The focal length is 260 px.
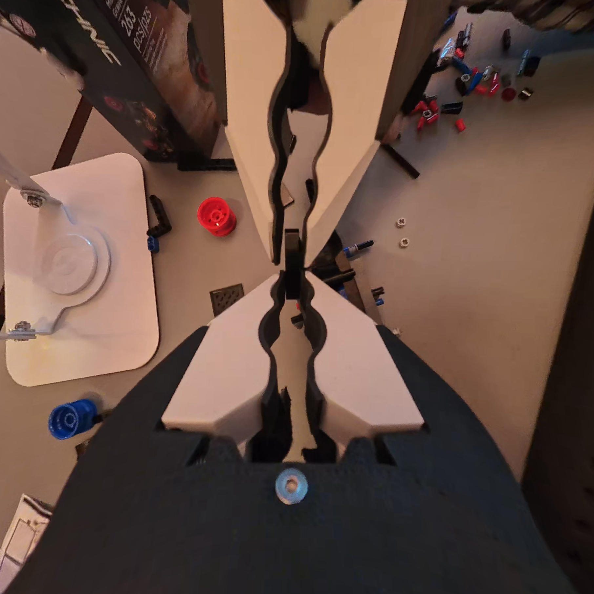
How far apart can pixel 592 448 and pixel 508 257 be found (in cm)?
14.5

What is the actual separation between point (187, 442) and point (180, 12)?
0.279 meters

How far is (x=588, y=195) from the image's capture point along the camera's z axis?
22.2cm

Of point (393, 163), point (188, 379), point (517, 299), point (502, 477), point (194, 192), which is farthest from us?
point (194, 192)

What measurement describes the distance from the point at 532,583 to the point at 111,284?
12.58 inches

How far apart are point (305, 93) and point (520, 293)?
221 millimetres

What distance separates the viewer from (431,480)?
5.3 centimetres

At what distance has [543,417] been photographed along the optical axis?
0.660 ft

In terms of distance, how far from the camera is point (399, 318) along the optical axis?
0.229m

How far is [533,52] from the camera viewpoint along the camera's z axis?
244 mm

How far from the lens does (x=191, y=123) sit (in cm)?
23.3

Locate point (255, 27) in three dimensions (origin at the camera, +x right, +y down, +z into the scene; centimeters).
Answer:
(-1.6, -10.0, 10.0)

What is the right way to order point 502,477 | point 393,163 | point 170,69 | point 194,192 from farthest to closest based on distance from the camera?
point 194,192, point 393,163, point 170,69, point 502,477

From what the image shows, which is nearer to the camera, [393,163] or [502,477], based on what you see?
[502,477]

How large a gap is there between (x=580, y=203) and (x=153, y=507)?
33.3 centimetres

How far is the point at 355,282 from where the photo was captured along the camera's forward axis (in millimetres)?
173

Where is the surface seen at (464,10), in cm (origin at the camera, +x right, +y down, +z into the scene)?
(15.7, -27.0, 25.7)

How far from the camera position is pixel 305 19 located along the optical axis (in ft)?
0.352

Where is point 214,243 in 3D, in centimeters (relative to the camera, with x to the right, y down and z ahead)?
(-8.1, -5.2, 26.0)

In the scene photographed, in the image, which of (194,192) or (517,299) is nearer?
(517,299)

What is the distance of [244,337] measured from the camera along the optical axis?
0.292ft

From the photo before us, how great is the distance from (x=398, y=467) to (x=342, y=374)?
26 millimetres

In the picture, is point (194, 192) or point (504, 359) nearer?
point (504, 359)
